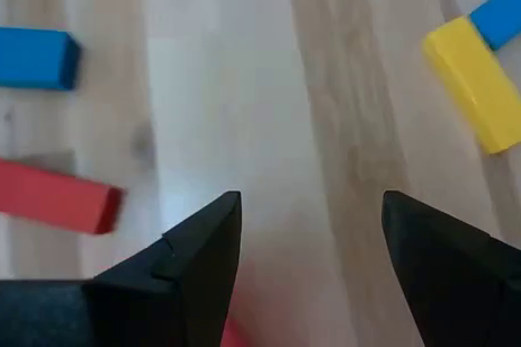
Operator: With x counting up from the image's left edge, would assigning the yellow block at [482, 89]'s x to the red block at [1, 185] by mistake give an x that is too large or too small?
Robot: Too large
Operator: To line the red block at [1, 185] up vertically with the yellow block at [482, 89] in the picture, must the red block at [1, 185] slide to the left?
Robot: No
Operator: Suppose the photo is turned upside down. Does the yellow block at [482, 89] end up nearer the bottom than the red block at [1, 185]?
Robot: Yes
